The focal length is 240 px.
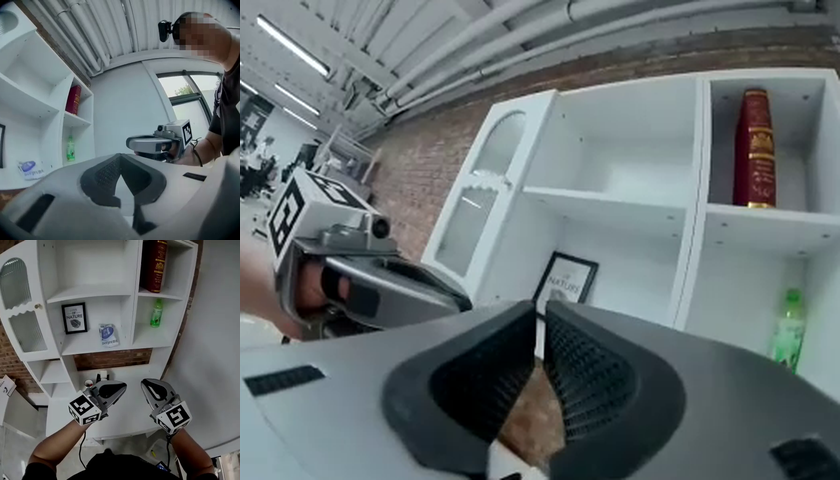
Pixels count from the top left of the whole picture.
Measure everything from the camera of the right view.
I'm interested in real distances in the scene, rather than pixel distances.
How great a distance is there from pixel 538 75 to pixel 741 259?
145.9 cm

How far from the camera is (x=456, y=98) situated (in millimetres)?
1928

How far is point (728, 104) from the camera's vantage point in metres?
0.421

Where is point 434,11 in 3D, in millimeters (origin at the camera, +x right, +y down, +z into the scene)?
(-904, -1812, 1337)

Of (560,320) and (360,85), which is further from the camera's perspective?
(360,85)

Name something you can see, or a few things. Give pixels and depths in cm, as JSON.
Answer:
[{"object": "book", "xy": [755, 149], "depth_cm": 32.9}]

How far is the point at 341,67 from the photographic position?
2452mm

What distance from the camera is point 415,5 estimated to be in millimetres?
1285

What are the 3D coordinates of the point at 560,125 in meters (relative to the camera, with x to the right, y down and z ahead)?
(0.064, -0.347, 0.680)

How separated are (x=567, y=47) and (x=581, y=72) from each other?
0.677 ft

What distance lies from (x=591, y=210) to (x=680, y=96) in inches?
14.56

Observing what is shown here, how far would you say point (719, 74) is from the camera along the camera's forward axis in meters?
0.375

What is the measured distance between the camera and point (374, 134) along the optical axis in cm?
364.0

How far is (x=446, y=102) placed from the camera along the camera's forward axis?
79.84 inches

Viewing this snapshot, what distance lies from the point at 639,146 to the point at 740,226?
45.6 cm

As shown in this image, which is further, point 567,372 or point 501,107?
point 501,107

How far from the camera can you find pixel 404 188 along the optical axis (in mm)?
1905

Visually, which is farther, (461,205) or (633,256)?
(461,205)
